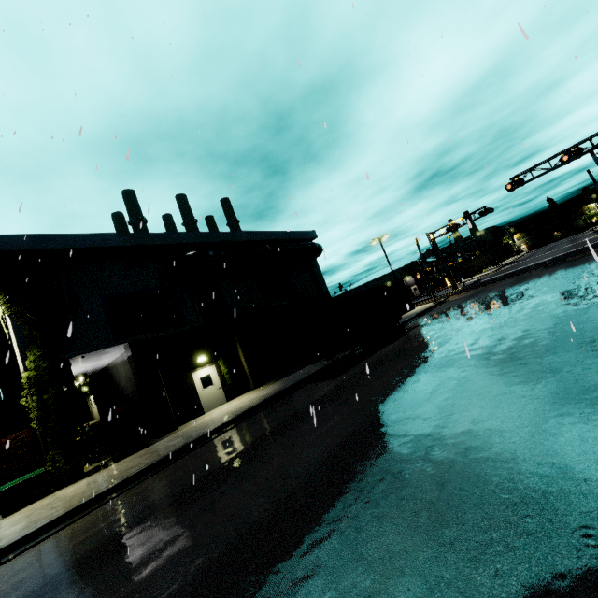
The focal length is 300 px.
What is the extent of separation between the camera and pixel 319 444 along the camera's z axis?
7.32 m

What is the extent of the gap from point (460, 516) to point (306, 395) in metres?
9.71

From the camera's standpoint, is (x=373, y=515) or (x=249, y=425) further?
(x=249, y=425)

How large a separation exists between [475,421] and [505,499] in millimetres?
2188

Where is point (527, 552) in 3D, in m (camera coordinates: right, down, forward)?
(2.20, 2.44, 2.88)

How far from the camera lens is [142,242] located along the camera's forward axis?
1647cm

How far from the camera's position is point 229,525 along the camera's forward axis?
17.3 ft

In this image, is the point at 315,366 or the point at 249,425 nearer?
the point at 249,425

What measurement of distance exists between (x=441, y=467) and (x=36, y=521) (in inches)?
448

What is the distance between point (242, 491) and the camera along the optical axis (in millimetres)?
6395

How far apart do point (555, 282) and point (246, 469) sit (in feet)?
67.2

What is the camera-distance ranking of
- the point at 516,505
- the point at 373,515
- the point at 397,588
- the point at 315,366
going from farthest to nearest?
the point at 315,366
the point at 373,515
the point at 516,505
the point at 397,588

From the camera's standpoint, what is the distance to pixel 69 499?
9820mm

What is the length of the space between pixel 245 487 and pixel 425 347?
10251 mm

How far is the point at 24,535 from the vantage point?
26.0 ft

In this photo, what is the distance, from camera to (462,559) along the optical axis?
3055 millimetres

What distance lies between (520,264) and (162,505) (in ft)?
188

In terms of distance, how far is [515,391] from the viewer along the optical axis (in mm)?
6234

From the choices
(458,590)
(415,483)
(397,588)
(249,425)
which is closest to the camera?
(458,590)

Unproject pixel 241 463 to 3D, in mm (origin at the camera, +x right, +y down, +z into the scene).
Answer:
(-1531, 4395, 7969)

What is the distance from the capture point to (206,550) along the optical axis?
4805 millimetres

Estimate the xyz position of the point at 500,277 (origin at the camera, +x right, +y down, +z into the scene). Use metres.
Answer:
(23.57, -2.57, 35.00)

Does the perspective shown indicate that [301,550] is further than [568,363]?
No
